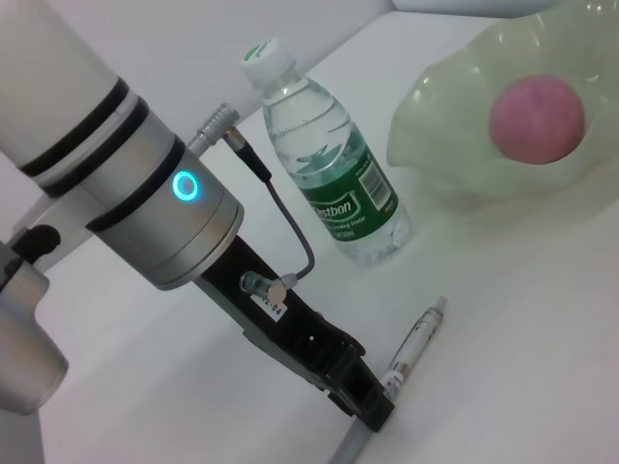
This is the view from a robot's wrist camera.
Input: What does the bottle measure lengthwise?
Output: 180mm
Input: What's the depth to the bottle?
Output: 464mm
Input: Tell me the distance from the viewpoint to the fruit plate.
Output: 529mm
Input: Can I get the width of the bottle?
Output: 57mm
